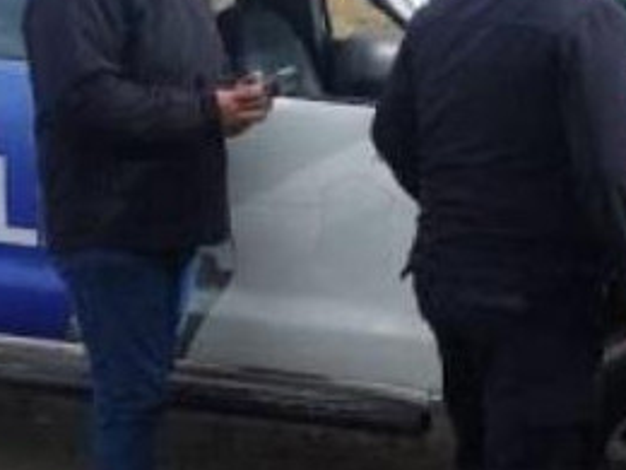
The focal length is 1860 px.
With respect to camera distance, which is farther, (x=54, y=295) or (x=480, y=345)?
(x=54, y=295)

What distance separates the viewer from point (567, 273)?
12.3ft

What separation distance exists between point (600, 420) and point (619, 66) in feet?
3.74

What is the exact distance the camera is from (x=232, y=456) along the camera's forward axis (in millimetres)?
5968

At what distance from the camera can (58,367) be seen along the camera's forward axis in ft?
17.1

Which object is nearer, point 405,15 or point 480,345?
point 480,345

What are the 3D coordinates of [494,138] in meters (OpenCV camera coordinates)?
(0.37, -0.20, 3.75)

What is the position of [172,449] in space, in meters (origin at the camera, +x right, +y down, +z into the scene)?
(-0.45, 0.69, 6.05)

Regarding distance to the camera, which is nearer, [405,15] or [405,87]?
[405,87]

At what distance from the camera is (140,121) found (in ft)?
13.8

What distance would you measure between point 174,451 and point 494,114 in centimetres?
260

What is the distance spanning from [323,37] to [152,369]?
1207mm

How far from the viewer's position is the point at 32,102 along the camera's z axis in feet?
16.0

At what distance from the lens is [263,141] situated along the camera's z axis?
190 inches

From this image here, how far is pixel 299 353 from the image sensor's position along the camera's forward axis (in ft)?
16.0

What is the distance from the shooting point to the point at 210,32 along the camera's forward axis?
4.49 m

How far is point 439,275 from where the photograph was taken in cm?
386

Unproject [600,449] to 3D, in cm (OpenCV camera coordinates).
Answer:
(71, 53, 452)

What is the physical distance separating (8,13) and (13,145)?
405 mm

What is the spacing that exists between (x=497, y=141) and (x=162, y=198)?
946 mm

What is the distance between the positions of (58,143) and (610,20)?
138cm
